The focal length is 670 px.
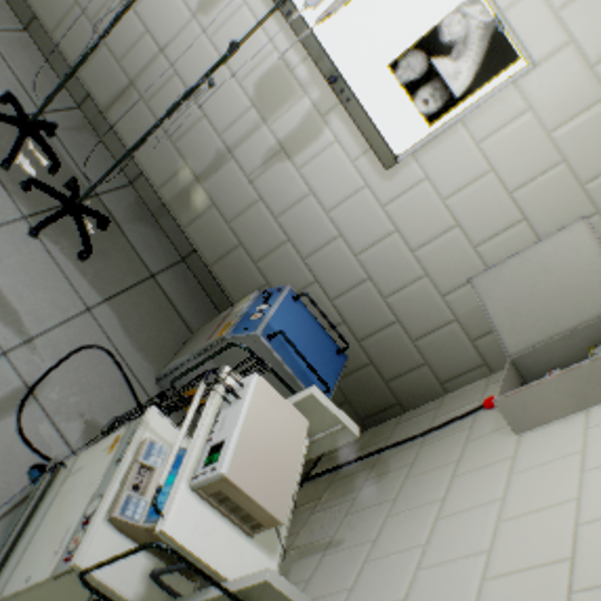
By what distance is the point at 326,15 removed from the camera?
2386 mm

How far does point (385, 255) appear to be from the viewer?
3.21m

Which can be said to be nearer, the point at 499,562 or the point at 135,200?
the point at 499,562

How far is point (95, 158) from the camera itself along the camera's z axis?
3.51m

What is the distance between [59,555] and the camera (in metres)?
1.80

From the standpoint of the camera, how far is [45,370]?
2.67m

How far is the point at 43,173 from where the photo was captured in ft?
10.4

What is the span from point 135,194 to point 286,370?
1.51 m

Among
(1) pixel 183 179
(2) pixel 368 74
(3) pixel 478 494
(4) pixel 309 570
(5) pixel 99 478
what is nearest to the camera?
(5) pixel 99 478

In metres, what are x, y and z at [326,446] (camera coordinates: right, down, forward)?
(0.07, 0.45, 2.06)

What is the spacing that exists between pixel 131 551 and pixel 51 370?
137 cm

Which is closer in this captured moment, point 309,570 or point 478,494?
point 478,494

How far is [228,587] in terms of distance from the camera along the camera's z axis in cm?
155

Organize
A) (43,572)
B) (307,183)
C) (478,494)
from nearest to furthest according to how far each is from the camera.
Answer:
(43,572), (478,494), (307,183)

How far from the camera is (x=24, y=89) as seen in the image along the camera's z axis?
335 cm

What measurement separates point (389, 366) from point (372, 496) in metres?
0.84

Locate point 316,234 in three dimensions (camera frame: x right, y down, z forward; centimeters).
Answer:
(7, -32, 332)

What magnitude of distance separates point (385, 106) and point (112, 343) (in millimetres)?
1588

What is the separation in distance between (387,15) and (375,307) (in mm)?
1316

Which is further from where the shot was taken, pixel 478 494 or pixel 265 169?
pixel 265 169

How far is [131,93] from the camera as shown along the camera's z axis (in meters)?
3.46

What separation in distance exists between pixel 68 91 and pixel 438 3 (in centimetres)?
202

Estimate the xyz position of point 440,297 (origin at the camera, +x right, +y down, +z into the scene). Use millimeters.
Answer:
(638, -13, 3171)
